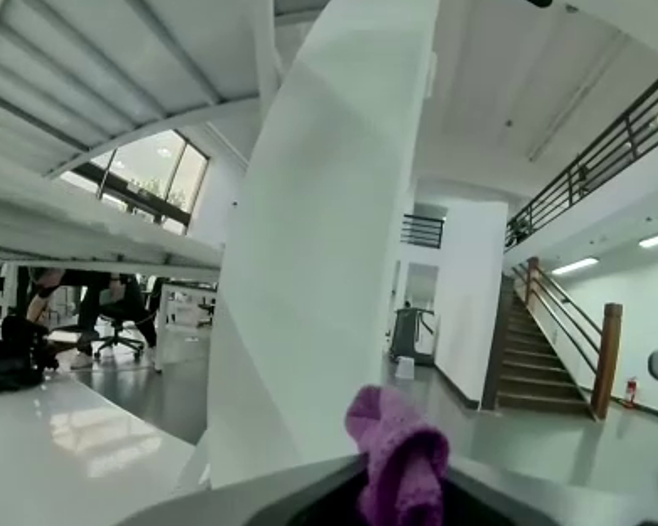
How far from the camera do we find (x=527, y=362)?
218.0cm

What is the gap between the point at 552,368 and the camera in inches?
79.20

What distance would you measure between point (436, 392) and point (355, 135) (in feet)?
9.06

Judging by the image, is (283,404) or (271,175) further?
(271,175)

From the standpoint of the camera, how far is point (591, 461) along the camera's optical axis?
69.0 cm

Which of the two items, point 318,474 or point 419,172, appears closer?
point 318,474

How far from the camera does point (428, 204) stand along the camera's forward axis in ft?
20.24

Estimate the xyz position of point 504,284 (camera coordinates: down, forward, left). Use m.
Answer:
(0.134, 2.002, -1.601)

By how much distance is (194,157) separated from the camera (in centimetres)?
612.1

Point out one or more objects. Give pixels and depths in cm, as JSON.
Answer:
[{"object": "cloth", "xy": [401, 488], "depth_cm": 6.0}]

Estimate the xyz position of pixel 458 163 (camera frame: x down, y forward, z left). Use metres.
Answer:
(-2.498, 5.548, -2.889)

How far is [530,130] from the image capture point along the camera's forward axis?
4.10 m

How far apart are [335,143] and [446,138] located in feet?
20.77

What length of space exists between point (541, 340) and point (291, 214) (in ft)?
12.31

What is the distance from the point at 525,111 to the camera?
12.497 ft

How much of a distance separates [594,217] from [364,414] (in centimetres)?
380.1

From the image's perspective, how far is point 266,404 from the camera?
0.959 feet

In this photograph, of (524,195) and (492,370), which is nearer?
(492,370)
